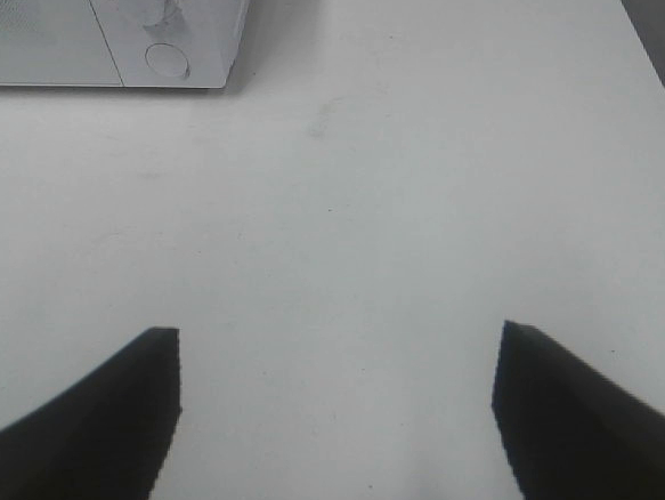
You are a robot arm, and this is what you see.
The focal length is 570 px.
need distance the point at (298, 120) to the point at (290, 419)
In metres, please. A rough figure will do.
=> 0.27 m.
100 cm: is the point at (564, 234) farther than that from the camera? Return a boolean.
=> False
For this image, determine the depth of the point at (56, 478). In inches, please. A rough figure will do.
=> 3 in.
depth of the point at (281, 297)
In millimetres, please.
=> 402 mm.
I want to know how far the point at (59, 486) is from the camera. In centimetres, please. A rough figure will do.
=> 7 cm.
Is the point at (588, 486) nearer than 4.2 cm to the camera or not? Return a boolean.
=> False
